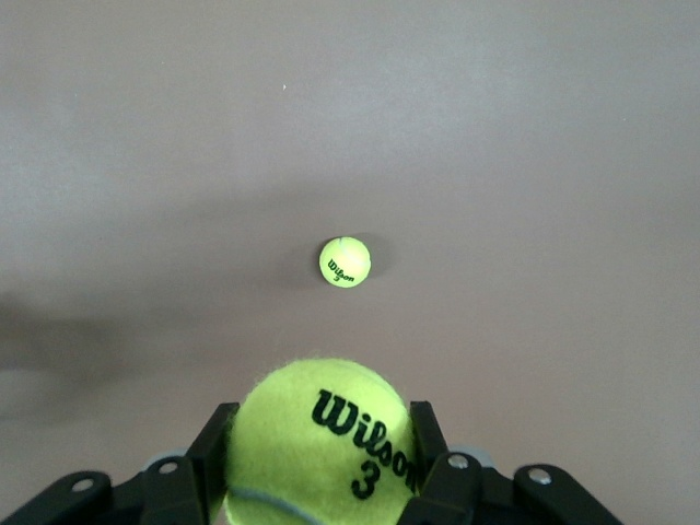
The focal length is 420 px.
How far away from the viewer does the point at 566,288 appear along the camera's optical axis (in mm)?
626

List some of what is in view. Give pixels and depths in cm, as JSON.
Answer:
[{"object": "loose ball", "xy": [345, 263], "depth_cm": 54.2}]

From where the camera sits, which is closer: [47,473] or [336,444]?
[336,444]

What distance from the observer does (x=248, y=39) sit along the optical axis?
52.3 centimetres

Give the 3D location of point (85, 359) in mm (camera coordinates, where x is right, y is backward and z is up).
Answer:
(-398, -626, -142)

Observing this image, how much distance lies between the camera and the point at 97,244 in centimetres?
58.2

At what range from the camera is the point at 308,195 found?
0.576 m

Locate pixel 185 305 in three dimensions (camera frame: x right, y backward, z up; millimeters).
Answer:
(-241, -610, -60)

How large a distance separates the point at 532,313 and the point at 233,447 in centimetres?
59.2

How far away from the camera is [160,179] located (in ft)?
1.848

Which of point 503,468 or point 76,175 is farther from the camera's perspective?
point 503,468

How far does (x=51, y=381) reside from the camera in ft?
2.077

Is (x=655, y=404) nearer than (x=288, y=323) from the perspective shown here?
No

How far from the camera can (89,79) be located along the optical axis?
0.528m

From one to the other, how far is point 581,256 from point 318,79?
0.445 metres

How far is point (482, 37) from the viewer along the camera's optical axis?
53.3cm

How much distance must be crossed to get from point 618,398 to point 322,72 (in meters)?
0.674

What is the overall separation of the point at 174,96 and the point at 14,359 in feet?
1.496
